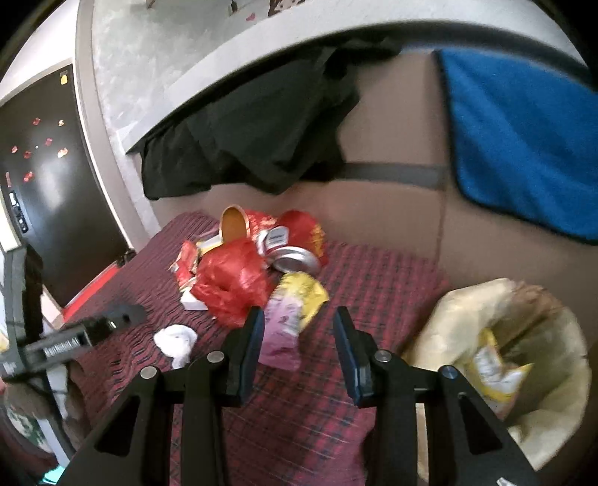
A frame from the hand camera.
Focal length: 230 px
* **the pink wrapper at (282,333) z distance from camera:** 18.9 cm.
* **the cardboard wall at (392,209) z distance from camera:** 26.5 cm.
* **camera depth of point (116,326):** 14.7 cm.
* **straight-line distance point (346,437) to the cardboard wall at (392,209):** 25.0 cm.
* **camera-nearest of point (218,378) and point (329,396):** Point (218,378).
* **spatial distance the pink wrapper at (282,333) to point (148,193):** 58.5 cm.
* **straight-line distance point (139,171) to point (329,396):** 90.5 cm.
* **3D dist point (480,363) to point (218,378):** 24.4 cm.
